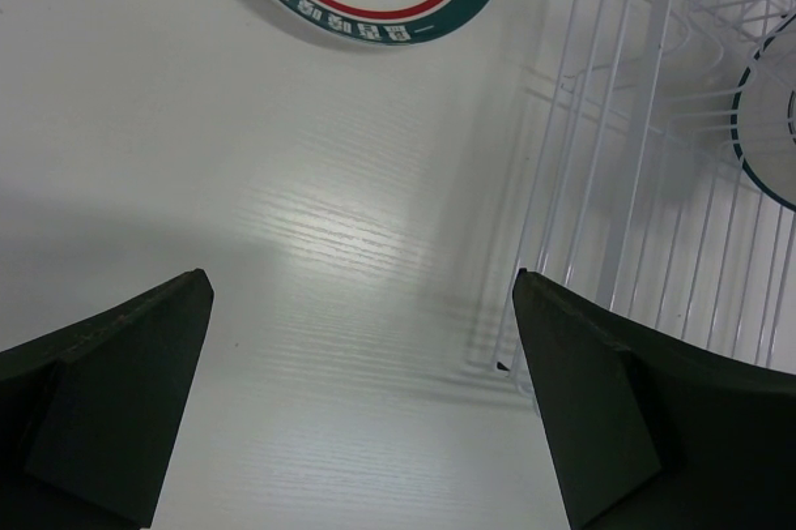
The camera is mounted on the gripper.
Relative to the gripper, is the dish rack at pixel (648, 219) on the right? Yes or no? yes
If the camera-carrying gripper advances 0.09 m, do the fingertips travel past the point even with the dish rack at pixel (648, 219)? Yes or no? no
